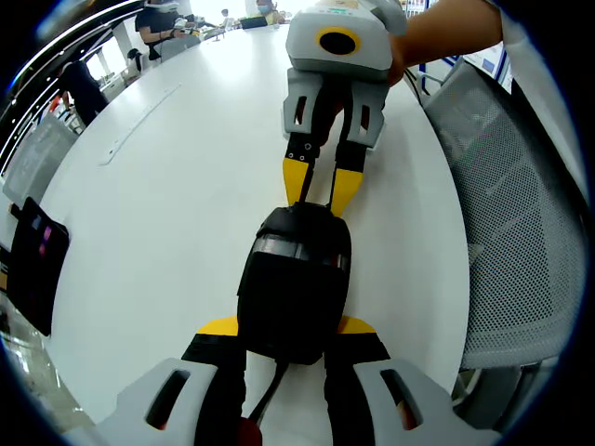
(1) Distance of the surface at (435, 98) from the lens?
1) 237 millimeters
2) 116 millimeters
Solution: 1) 237 millimeters
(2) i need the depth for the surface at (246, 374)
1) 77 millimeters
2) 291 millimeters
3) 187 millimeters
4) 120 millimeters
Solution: 4) 120 millimeters
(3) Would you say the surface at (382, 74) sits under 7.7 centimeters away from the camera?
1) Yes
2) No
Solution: 2) No
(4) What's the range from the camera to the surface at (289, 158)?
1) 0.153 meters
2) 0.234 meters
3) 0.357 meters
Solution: 1) 0.153 meters
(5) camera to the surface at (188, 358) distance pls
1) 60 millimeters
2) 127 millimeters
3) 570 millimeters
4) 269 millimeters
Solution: 1) 60 millimeters
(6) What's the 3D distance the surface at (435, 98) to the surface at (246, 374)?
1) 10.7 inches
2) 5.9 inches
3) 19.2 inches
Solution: 3) 19.2 inches
